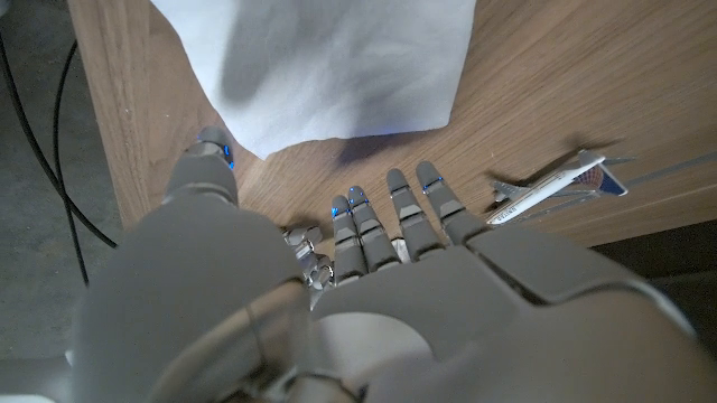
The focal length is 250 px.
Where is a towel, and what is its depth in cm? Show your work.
Pixel: (335, 67)
Opposite edges: (197, 79), (459, 79)
Span in the image = 459 - 197 = 262 px
Real span ≈ 15.4 cm
Distance = focal length * real span / span in the image = 250 * 15.4 / 262 = 14.7 cm
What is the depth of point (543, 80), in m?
0.160
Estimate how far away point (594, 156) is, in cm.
19.9
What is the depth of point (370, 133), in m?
0.193
